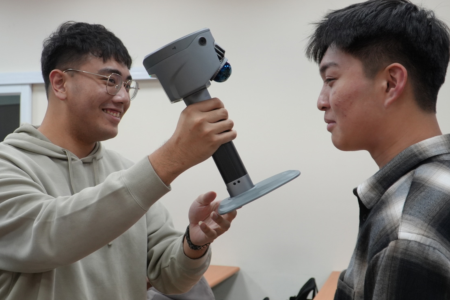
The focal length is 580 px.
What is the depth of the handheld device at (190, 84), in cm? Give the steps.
Edges: (180, 38), (261, 197)
Real size ≈ 32.7 cm
Size in the image = √((261 - 180)² + (197 - 38)²) = 178 px
Distance = focal length · real size / size in the image = 580 · 32.7 / 178 = 106.6 cm
